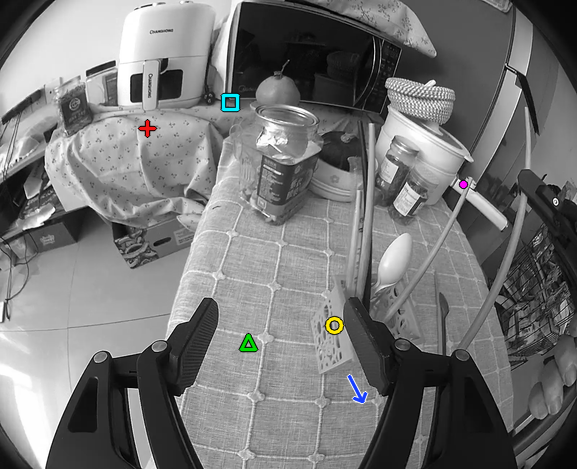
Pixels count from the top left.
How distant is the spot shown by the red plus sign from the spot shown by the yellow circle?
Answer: Around 0.527 m
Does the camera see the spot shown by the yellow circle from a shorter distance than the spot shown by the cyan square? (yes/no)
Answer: Yes
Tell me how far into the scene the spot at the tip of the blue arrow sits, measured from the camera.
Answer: Around 0.198 m
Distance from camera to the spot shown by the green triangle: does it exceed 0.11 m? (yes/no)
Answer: Yes
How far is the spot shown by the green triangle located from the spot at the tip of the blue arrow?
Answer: Around 0.155 m
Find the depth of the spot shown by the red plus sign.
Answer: Around 0.388 m
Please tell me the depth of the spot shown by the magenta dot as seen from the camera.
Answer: Around 0.402 m
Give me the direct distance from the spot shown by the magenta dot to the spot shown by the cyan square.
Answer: Around 0.602 m
